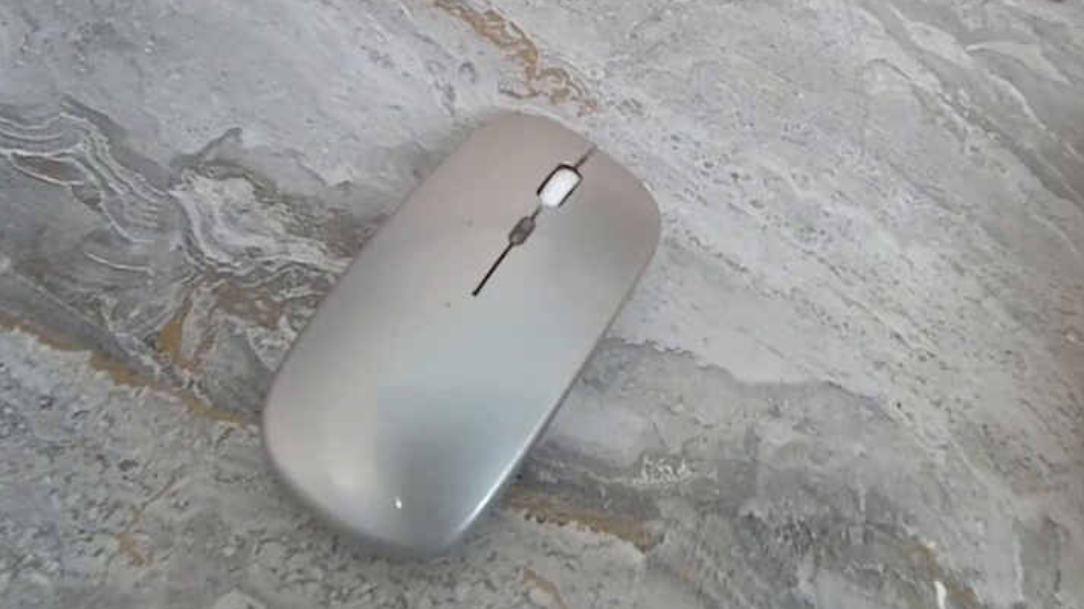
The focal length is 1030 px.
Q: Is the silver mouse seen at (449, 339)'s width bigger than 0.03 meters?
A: Yep.
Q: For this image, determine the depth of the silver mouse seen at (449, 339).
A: Approximately 0.221 meters.
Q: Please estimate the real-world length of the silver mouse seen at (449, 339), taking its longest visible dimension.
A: Approximately 0.103 meters.
